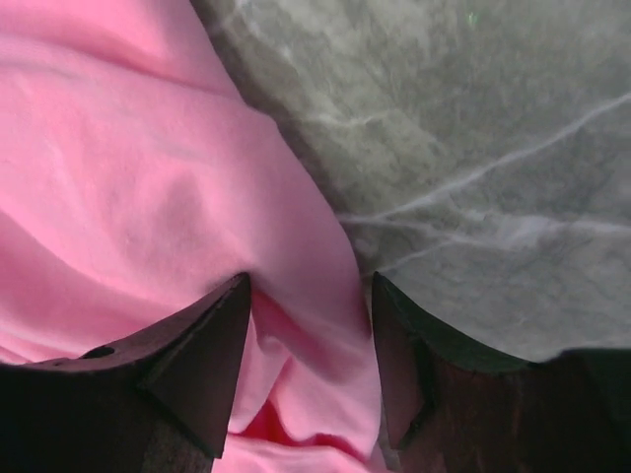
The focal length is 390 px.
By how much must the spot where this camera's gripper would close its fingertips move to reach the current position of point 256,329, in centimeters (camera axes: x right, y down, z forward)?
(-2.2, 2.1, 1.2)

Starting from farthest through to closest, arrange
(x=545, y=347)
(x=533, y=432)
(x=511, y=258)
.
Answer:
(x=545, y=347) → (x=511, y=258) → (x=533, y=432)

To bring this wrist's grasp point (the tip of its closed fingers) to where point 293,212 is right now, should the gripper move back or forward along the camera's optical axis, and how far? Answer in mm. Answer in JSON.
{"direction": "back", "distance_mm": 18}

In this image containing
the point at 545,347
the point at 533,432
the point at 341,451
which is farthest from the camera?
the point at 341,451

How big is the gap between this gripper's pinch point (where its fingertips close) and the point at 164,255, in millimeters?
57

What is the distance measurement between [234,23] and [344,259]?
8.3 cm

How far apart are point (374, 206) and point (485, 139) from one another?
0.040 meters

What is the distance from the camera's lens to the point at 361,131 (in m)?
0.119

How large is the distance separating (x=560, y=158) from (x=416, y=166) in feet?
0.135

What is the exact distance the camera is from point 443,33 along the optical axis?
0.327ft

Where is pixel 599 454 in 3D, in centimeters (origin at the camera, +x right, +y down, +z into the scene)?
(2.1, 1.7, 2.9)

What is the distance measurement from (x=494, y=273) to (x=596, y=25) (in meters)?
0.080

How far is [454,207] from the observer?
5.01 inches

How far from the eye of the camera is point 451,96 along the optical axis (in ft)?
0.355

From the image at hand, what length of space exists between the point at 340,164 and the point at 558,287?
3.53 inches

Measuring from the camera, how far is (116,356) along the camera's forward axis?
2.80 inches

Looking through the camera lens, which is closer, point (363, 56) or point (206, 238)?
point (363, 56)

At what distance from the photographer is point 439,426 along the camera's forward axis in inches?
2.24

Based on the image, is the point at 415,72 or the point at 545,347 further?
the point at 545,347

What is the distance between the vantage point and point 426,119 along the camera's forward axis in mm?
113

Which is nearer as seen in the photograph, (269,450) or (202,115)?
(202,115)

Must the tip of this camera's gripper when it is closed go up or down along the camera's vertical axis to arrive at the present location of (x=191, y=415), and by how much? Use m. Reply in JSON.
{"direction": "down", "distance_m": 0.019}

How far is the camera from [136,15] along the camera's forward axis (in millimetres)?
104

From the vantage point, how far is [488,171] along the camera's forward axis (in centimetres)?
11.8

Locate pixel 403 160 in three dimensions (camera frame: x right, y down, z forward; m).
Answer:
(0.025, -0.023, 0.122)

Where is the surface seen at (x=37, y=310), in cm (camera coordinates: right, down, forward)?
(-12.8, 3.4, 17.3)

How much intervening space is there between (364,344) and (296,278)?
0.043m
